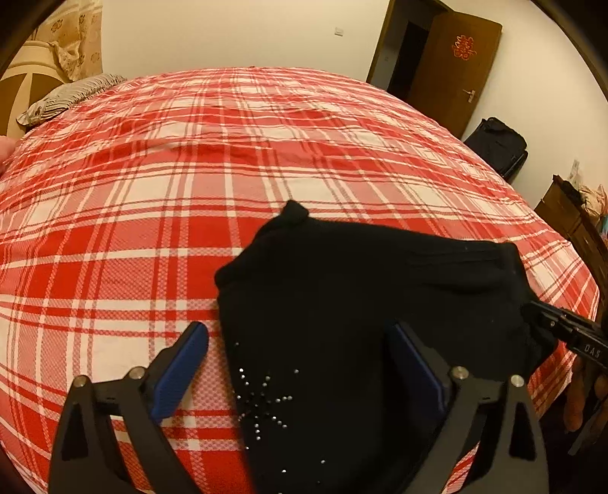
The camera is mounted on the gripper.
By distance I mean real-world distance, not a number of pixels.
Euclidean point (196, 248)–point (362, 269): 11.3cm
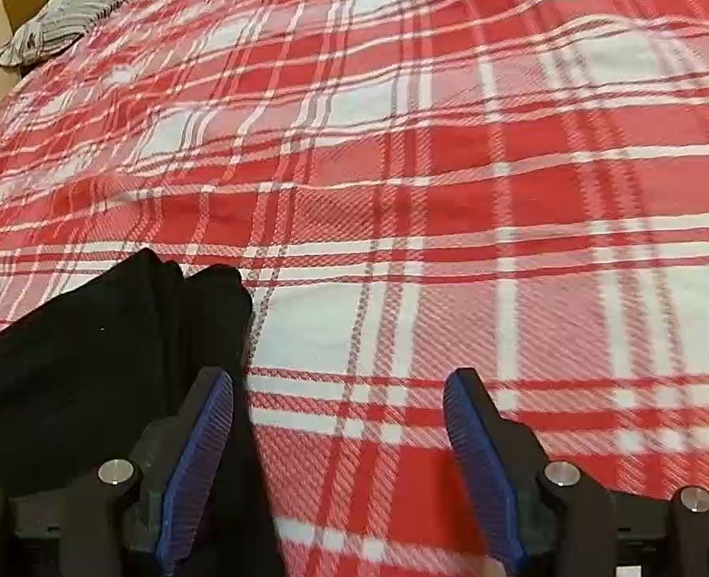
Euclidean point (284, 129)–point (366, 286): 14.7cm
